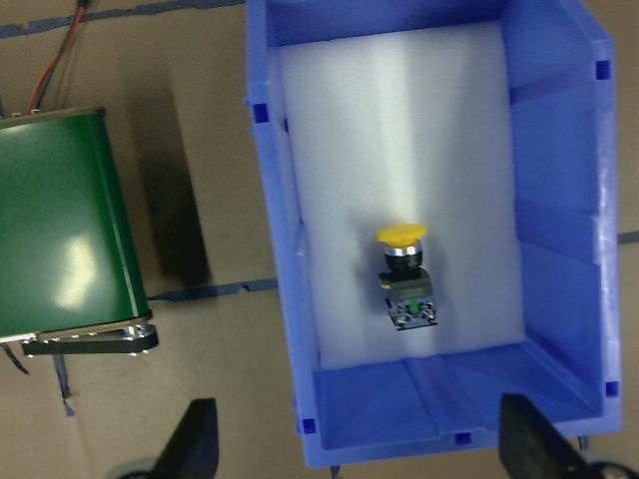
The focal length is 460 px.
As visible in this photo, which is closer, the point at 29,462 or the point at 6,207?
the point at 6,207

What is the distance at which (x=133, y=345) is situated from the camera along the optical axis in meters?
0.350

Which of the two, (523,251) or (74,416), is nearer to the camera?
(523,251)

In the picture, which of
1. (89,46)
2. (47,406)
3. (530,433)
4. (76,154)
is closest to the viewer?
(530,433)

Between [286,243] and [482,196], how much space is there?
18.6 centimetres

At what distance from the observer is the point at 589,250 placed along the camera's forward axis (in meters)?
0.287

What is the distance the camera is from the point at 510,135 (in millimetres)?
365

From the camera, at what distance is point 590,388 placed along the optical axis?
306mm

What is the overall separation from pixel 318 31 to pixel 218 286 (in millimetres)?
228

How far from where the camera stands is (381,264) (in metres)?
0.382

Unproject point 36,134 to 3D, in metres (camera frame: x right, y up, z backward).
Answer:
(-0.199, 0.074, -0.323)

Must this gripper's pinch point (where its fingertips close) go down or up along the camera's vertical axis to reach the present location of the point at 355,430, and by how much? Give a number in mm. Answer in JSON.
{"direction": "down", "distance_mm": 71}

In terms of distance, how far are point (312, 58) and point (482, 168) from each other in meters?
0.159

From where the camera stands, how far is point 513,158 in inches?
14.50

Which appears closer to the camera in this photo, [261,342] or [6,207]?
[6,207]

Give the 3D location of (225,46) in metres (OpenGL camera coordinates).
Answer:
(-0.079, 0.159, -0.382)

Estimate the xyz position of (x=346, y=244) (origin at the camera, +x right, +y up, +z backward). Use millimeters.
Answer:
(21, -4, -379)

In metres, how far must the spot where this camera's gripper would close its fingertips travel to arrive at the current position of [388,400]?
0.196

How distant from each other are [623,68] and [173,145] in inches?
15.16

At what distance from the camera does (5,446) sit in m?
0.444

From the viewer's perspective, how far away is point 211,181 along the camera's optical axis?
40.1 cm

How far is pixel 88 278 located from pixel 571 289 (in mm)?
341

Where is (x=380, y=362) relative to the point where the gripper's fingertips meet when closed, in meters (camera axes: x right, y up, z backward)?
(0.039, -0.047, -0.235)

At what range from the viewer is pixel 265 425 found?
0.442 meters

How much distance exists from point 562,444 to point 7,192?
0.368m

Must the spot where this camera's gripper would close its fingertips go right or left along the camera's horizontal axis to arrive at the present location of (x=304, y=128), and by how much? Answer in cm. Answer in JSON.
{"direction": "left", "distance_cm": 2.5}

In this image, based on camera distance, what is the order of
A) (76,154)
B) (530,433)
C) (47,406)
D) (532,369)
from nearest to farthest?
(530,433), (76,154), (532,369), (47,406)
